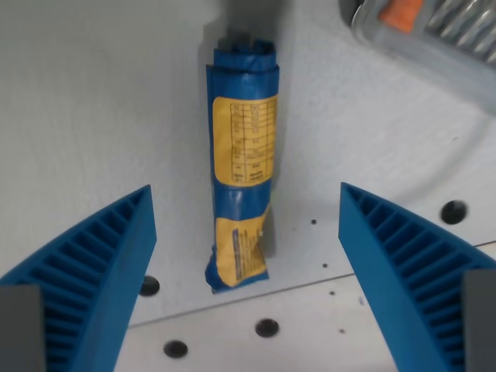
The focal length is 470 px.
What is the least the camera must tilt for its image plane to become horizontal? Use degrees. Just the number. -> 27
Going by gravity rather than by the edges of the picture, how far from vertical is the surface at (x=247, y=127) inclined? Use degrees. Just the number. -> 89
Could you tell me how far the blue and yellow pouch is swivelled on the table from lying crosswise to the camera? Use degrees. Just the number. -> 89
